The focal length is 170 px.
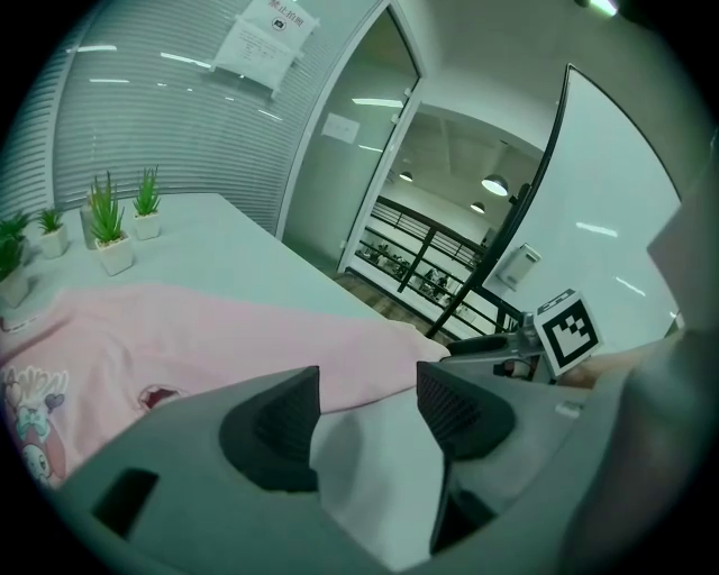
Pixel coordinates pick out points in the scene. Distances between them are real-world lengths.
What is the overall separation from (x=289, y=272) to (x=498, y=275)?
0.506 m

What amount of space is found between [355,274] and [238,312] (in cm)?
194.2

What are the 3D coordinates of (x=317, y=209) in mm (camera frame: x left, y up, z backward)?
(395, 623, -1330)

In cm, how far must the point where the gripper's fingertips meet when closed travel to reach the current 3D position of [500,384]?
7.8

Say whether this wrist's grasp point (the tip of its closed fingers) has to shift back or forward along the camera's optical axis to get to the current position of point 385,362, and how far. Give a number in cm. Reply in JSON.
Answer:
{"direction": "forward", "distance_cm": 9.4}

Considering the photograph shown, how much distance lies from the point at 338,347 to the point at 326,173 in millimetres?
1393

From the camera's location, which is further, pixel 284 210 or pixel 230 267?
pixel 284 210

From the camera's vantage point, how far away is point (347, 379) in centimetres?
16.6

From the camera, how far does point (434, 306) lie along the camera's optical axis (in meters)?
2.039

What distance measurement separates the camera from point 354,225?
178.2 centimetres

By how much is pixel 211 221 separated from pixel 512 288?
782mm

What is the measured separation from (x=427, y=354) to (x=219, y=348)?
26.3cm

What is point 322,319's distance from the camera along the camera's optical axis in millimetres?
224

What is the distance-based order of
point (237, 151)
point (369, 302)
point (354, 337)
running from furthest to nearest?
point (369, 302), point (237, 151), point (354, 337)

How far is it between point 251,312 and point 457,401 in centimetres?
21.7

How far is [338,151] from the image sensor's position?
1.140m

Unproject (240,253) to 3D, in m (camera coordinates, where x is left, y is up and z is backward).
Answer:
(0.227, 0.056, -0.270)

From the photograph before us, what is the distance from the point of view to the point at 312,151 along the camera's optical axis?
1004mm

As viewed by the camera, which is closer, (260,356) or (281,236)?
(260,356)

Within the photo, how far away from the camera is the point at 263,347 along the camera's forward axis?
0.509ft

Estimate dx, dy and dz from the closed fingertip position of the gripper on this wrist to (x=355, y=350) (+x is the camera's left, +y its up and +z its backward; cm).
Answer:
(1.9, -3.0, -9.2)

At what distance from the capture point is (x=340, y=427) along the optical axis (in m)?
0.121

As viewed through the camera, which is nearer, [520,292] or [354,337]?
[354,337]

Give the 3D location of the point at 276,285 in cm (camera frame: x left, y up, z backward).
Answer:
(13.3, -0.3, -24.2)

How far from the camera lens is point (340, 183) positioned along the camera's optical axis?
1.349m

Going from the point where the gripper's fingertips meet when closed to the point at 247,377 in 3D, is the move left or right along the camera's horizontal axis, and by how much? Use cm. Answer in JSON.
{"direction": "left", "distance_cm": 11.3}

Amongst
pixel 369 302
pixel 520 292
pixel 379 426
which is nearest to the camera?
pixel 379 426
